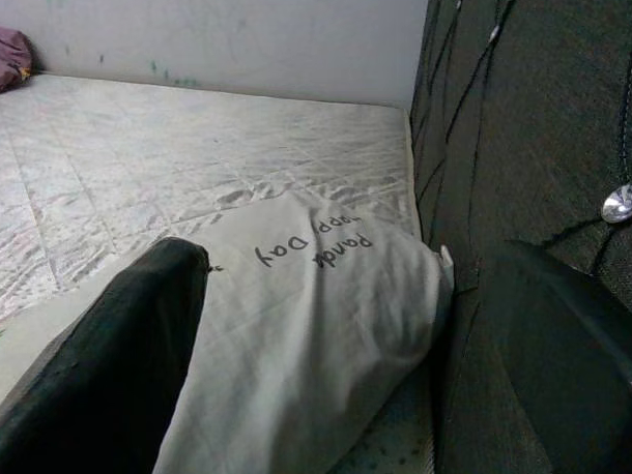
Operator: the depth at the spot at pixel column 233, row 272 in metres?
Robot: approximately 0.393 m
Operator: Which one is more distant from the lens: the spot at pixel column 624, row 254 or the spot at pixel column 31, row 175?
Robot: the spot at pixel column 31, row 175
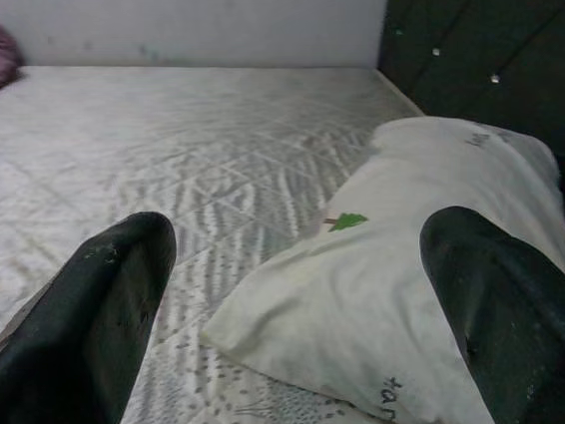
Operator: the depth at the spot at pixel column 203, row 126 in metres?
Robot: approximately 1.033 m
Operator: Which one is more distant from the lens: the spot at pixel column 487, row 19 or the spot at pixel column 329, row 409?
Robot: the spot at pixel column 487, row 19
